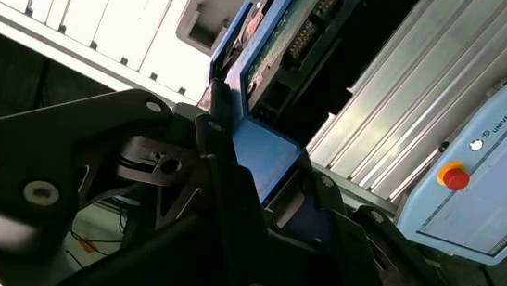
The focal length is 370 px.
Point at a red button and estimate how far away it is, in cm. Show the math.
Pixel: (455, 178)
Opposite edges: (447, 170), (464, 187)
Size in pixels = sqrt((464 - 447)^2 + (187 - 170)^2) = 24 px
Physical size: about 3.1 cm
Depth = focal length * physical size / size in pixels = 370 * 3.1 / 24 = 47.8 cm
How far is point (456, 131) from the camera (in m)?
0.489
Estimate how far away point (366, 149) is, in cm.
51.8
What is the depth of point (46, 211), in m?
0.066
